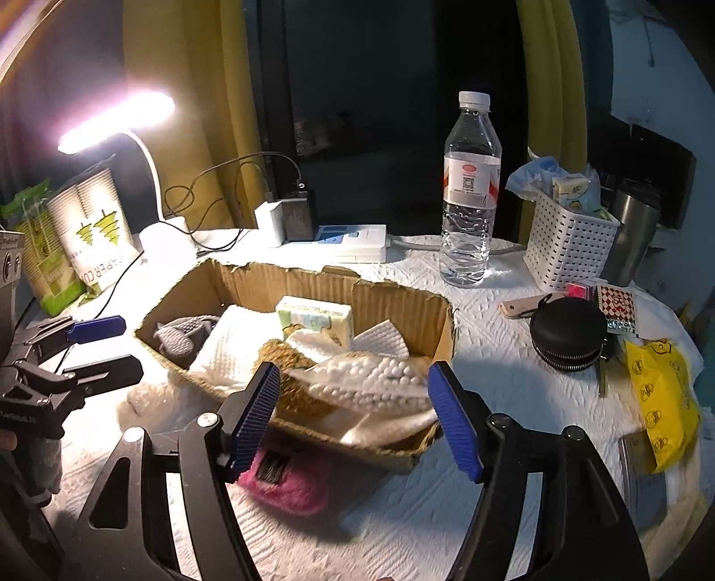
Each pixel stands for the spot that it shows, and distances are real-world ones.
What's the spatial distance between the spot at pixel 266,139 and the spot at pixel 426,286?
About 51.1 centimeters.
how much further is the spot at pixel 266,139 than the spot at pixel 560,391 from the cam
About 36.7 centimeters.
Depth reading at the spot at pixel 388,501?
About 14.4 centimeters.
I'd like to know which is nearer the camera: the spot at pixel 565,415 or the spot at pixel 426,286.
The spot at pixel 565,415.
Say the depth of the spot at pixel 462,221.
About 26.8 centimeters.
